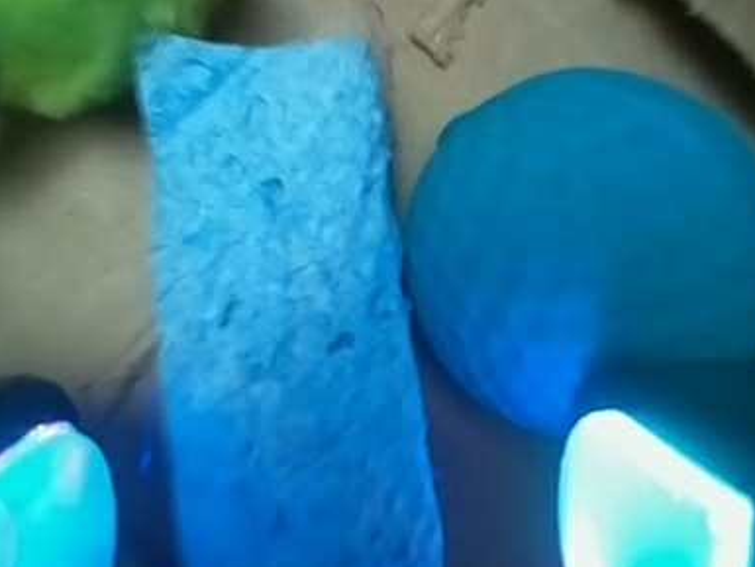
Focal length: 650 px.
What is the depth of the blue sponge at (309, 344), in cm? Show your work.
True span ≈ 2.4 cm
Endpoints: (162, 362), (409, 333)
Apparent span = sqrt((409 - 162)^2 + (362 - 333)^2) = 249 px
Distance from the camera = focal length * true span / apparent span = 650 * 2.4 / 249 = 6.3 cm
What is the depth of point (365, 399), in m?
0.059
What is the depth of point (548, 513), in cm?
8.1
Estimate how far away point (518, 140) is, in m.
0.063
